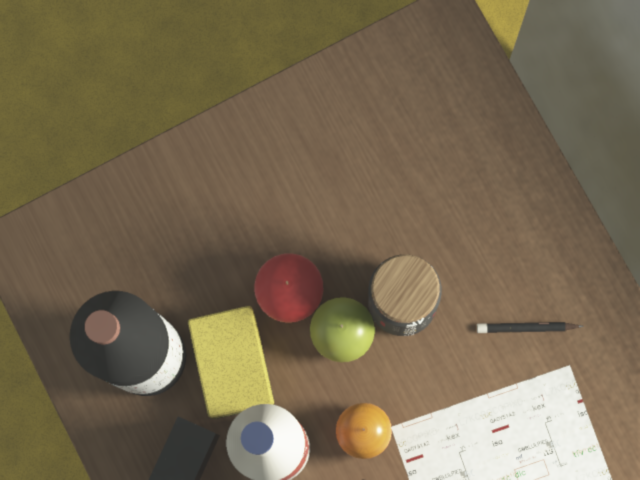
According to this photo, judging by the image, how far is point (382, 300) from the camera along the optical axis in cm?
162.1

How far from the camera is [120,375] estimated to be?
1.50 meters

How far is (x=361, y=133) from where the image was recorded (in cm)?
177.8

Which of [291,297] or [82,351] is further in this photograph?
[291,297]

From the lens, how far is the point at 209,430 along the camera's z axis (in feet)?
5.60

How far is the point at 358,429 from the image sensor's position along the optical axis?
166.8cm

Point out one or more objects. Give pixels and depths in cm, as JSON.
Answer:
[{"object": "sponge", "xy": [230, 362], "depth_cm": 170.1}, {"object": "bottle", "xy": [267, 443], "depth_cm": 142.4}]

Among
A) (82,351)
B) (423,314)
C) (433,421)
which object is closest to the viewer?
(82,351)

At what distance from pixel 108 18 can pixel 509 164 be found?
0.92 meters

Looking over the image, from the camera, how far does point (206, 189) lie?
69.78 inches

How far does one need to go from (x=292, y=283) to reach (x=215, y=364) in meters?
0.12

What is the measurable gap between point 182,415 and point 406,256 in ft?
1.05

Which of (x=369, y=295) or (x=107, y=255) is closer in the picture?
(x=369, y=295)

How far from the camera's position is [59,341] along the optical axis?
1.75m

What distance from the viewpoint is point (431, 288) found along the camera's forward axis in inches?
63.85

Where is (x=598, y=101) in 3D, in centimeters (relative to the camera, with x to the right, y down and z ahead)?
(36.5, -18.2, 204.1)

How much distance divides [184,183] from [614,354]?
521mm

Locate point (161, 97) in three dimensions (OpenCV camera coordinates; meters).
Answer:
(-0.248, -0.223, 2.431)
